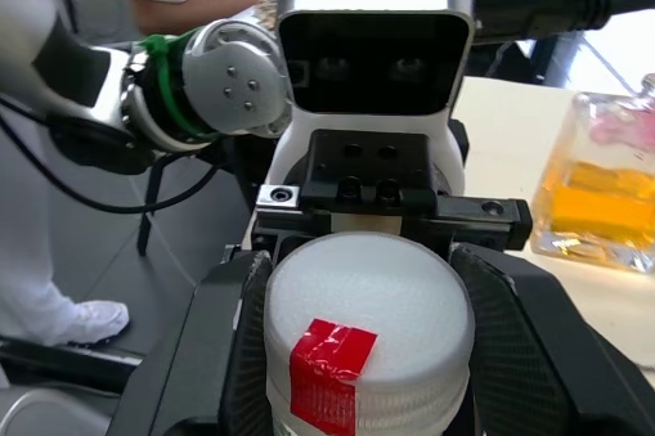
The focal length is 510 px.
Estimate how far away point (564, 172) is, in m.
0.370
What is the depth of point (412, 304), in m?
0.083
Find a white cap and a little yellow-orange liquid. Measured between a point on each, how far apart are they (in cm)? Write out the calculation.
White cap: at (381, 283), depth ≈ 8.7 cm
Little yellow-orange liquid: at (620, 206), depth ≈ 36.2 cm
Gap across the image ≈ 21.1 cm
Depth gap = 36.2 - 8.7 = 27.5 cm
Straight-line distance = √(gap across the image² + depth gap²) = √(21.1² + 27.5²) = 34.7 cm
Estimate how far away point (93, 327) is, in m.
1.144
